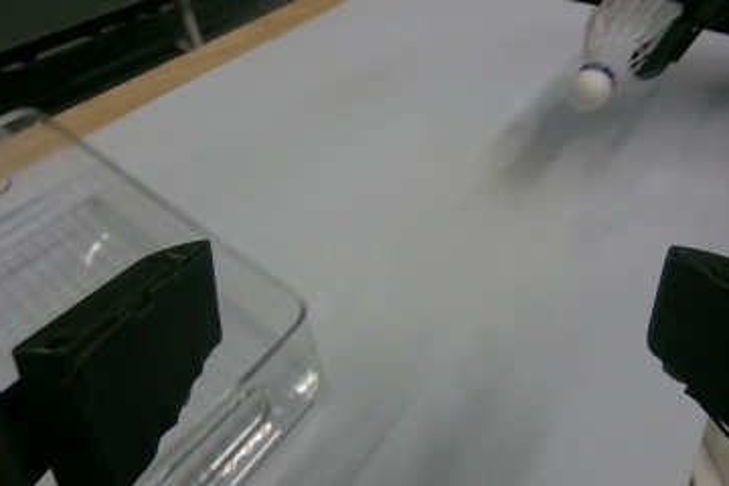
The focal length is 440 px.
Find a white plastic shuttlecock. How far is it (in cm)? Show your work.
Pixel: (630, 23)
Edges: (587, 24), (638, 64)
Size in the image = sqrt((638 - 587)^2 + (64 - 24)^2) = 65 px
Actual size ≈ 4.4 cm
Depth = focal length * actual size / size in the image = 440 * 4.4 / 65 = 29.8 cm
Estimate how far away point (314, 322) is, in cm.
26.2
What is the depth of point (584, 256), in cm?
29.3
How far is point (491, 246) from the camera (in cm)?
29.9
